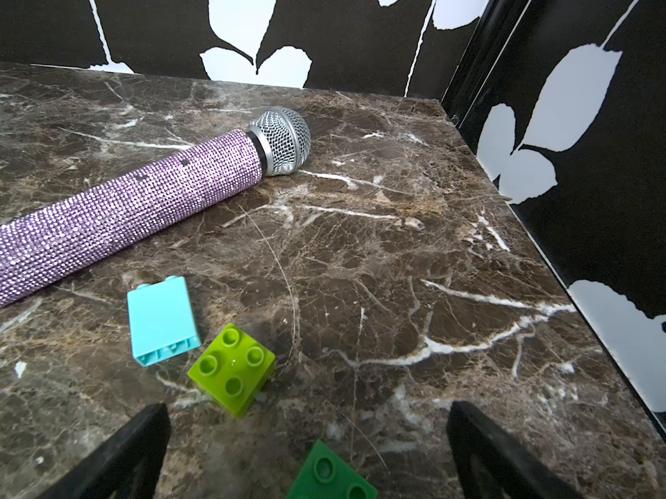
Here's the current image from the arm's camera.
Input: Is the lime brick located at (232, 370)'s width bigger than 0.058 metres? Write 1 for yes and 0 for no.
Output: 0
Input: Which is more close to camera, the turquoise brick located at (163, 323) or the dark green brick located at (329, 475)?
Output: dark green brick
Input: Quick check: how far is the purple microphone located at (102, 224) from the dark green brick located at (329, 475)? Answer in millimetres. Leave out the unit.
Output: 176
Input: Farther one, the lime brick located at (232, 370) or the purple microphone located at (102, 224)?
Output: purple microphone
